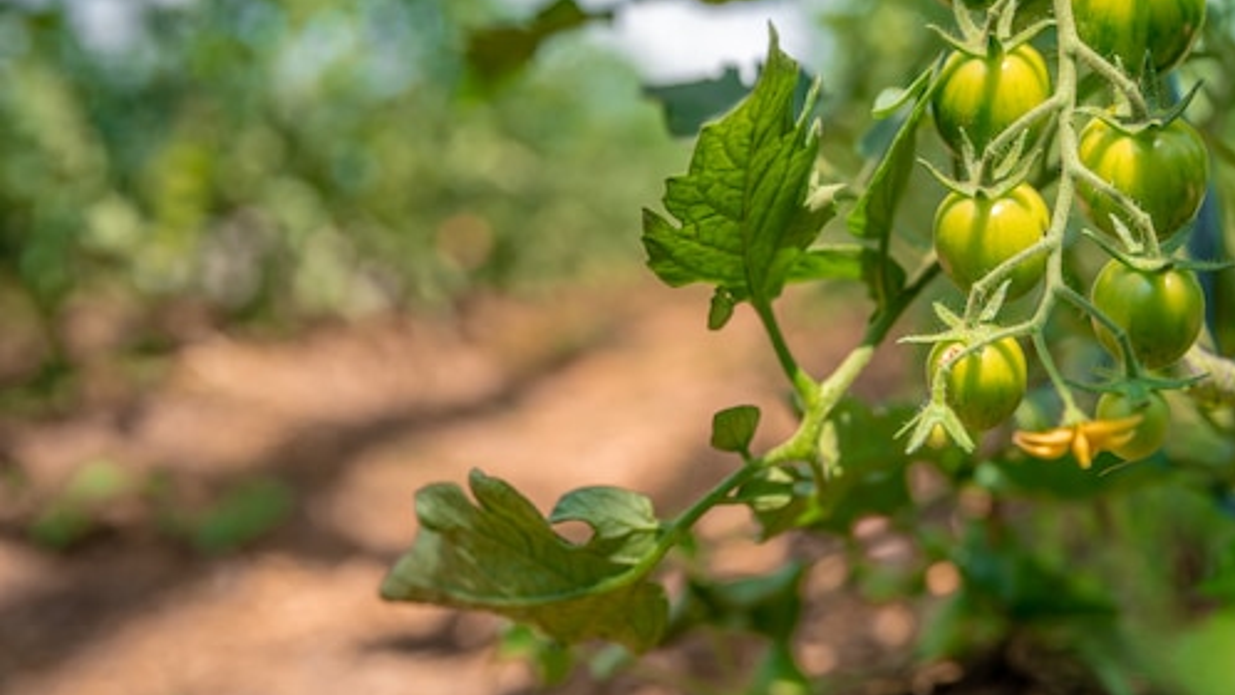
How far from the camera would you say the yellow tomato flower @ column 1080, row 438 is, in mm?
387 mm
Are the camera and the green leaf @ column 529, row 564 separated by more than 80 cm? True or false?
False
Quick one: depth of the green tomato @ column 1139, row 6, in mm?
416 mm
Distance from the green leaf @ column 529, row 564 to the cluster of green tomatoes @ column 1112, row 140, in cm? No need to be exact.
16 cm
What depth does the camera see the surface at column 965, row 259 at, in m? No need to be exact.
0.41 m
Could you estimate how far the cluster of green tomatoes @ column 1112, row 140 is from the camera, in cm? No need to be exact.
41 cm
